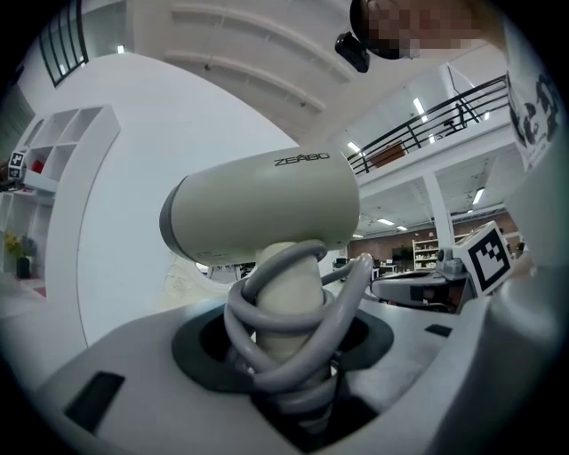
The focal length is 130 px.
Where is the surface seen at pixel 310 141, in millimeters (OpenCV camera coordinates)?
(975, -3182, 4408)

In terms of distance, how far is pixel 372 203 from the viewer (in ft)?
10.000

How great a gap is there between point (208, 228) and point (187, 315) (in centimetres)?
5.8

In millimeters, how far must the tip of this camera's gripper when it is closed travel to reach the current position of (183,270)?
717

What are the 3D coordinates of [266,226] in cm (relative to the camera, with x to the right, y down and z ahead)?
(-1.2, -0.1, 8.6)

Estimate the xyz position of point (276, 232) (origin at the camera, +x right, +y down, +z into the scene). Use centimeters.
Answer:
(-0.5, 0.3, 8.8)

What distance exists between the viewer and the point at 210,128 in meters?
0.767

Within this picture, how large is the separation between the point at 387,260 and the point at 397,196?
13.813 feet

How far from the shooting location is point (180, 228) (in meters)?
0.090

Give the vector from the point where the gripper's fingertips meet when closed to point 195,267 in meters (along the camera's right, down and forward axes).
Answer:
(-0.468, 0.155, 0.496)

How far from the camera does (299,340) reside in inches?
2.46

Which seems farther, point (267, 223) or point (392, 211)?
point (392, 211)

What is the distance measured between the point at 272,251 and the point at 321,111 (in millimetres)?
5184

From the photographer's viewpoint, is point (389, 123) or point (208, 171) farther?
point (389, 123)

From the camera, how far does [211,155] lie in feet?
2.443

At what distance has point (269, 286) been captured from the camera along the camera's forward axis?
7.8cm

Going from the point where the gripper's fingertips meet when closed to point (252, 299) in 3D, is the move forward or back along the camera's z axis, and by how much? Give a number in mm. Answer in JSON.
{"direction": "back", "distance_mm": 28}

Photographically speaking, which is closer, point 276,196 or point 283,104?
point 276,196

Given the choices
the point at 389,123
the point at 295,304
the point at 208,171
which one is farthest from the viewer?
the point at 389,123

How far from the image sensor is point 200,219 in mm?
87

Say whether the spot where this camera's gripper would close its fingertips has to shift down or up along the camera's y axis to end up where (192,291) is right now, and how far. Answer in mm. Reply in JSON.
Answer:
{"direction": "down", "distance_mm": 275}

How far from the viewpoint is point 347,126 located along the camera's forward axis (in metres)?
3.524

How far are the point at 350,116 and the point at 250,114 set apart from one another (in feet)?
13.337

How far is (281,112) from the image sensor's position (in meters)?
3.588

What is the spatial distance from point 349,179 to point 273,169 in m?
0.051

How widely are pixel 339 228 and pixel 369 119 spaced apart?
5.229m

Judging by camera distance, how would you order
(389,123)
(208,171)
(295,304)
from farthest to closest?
(389,123) > (208,171) > (295,304)
